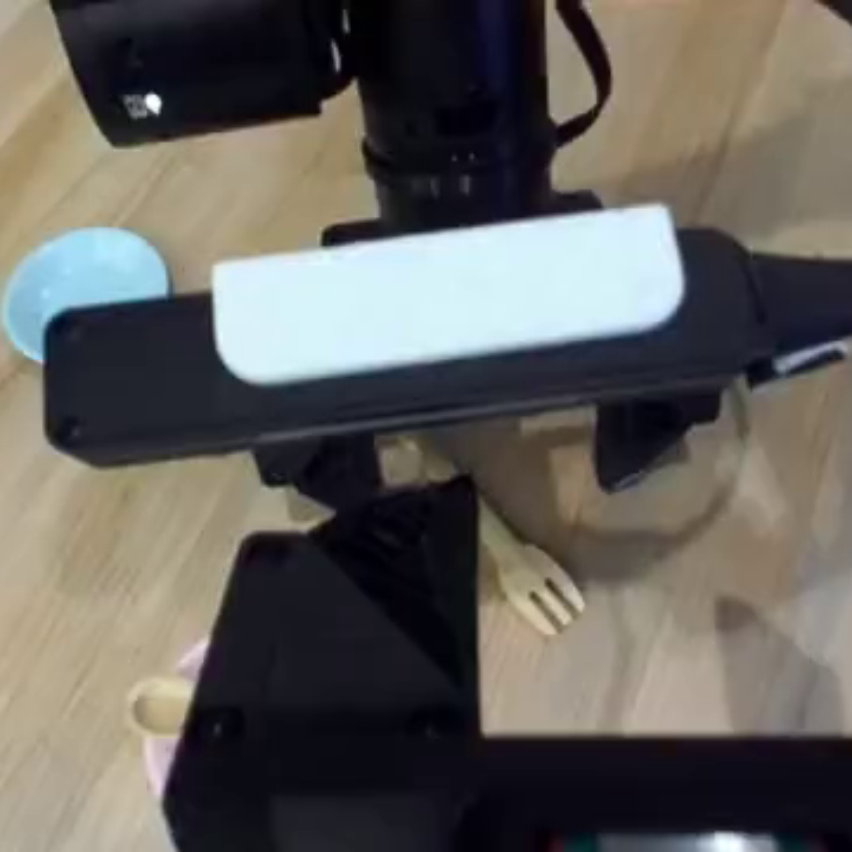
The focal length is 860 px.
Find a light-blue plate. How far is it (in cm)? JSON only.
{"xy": [95, 268], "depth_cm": 42.8}
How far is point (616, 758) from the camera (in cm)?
9.5
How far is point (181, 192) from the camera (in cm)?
45.3
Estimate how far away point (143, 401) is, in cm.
14.6
